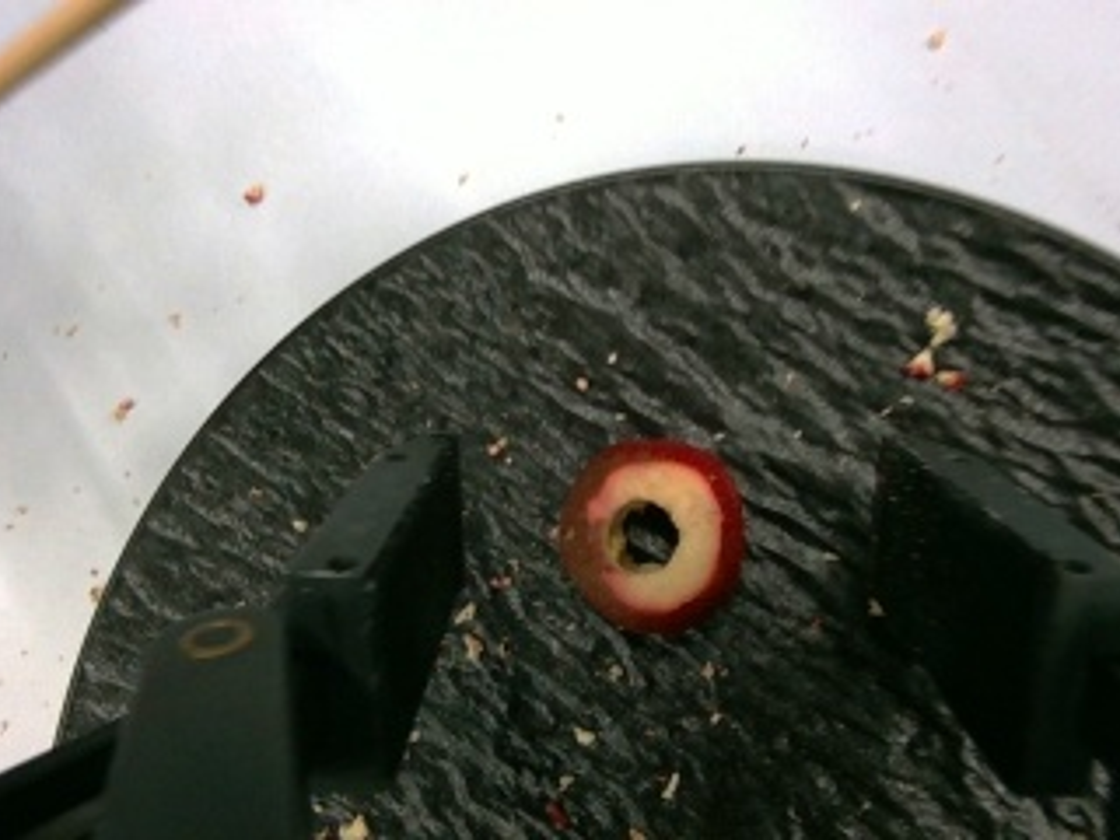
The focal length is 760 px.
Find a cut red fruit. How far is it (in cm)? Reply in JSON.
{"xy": [649, 537], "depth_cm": 11.3}
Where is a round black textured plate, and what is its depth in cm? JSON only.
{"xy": [691, 302], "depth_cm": 12.6}
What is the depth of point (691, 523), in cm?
10.9
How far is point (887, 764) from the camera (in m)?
0.114
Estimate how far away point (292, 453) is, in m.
0.131
